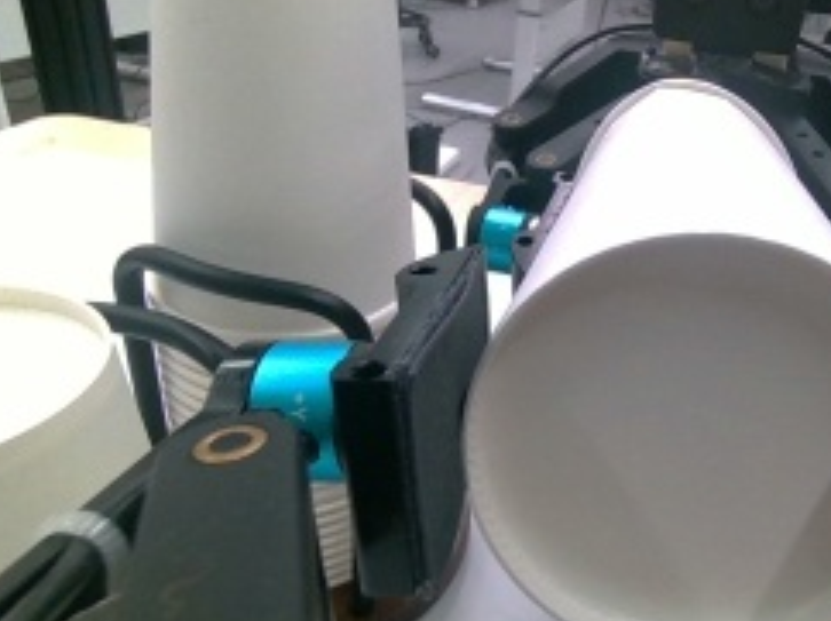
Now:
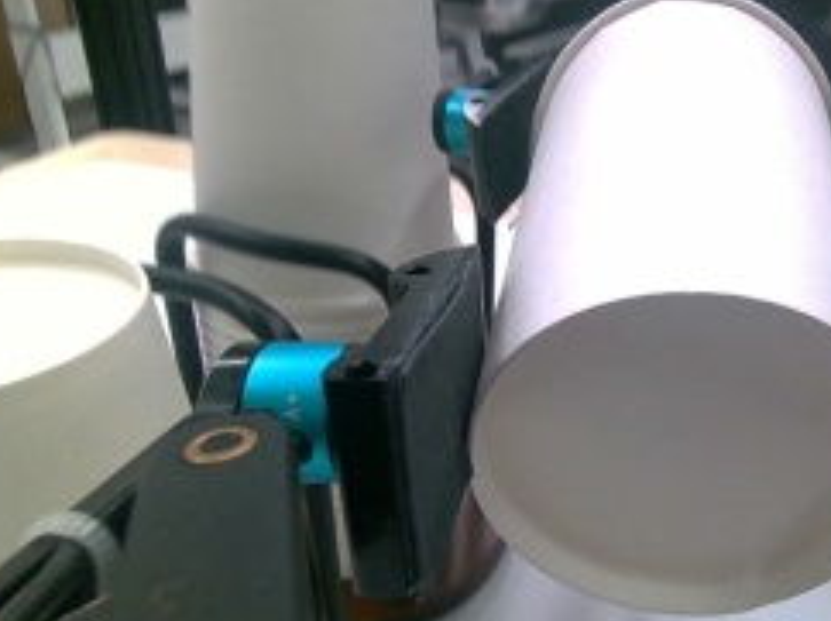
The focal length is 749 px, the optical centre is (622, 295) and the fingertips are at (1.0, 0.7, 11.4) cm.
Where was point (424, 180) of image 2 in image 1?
[387, 214]
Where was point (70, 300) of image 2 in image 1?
[40, 350]
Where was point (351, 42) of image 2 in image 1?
[316, 83]
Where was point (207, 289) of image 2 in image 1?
[167, 329]
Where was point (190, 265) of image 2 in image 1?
[150, 299]
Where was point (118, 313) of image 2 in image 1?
[88, 368]
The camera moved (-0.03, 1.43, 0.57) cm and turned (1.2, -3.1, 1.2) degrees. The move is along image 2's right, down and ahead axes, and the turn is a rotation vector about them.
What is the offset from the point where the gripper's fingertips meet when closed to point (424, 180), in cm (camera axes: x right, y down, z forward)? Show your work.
Match in image 1: (387, 214)
Lens distortion: small
With the camera's turn undone = (387, 214) rotated by (-1.2, 3.1, -1.2) degrees = (430, 235)
Parallax in y = 235 − 180 = 55 px
Pixels from centre = 235 − 295 = -60 px
Depth = (focal length × move down − pixels from centre × move ahead) ÷ parallax = (749 × 1.43 − (-60) × 0.57) ÷ 55 = (1071.07 − (-34.2)) ÷ 55 = 1105.27 ÷ 55 = 20.1 cm
Right of the camera = (x − centre x) × depth ÷ focal length = (424 − 622) × 20.1 ÷ 749 = -5.3 cm
Down from the camera = (y − centre y) × depth ÷ focal length = (180 − 295) × 20.1 ÷ 749 = -3.1 cm
From the fingertips = (right, down, depth) − fingertips = (-5.3, -3.1, 20.1) − (1.0, 0.7, 11.4) = (-6.3, -3.8, 8.7) cm
Between the fingers? no
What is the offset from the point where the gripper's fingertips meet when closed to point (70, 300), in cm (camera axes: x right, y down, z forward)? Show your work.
Match in image 1: (40, 350)
Lens distortion: small
With the camera's turn undone = (40, 350) rotated by (-1.2, 3.1, -1.2) degrees = (103, 375)
Parallax in y = 375 − 300 = 75 px
Pixels from centre = 375 − 295 = 80 px
Depth = (focal length × move down − pixels from centre × move ahead) ÷ parallax = (749 × 1.43 − 80 × 0.57) ÷ 75 = (1071.07 − 45.6) ÷ 75 = 1025.47 ÷ 75 = 13.7 cm
Right of the camera = (x − centre x) × depth ÷ focal length = (70 − 622) × 13.7 ÷ 749 = -10.1 cm
Down from the camera = (y − centre y) × depth ÷ focal length = (300 − 295) × 13.7 ÷ 749 = 0.1 cm
From the fingertips = (right, down, depth) − fingertips = (-10.1, 0.1, 13.7) − (1.0, 0.7, 11.4) = (-11.1, -0.6, 2.3) cm
Between the fingers? no
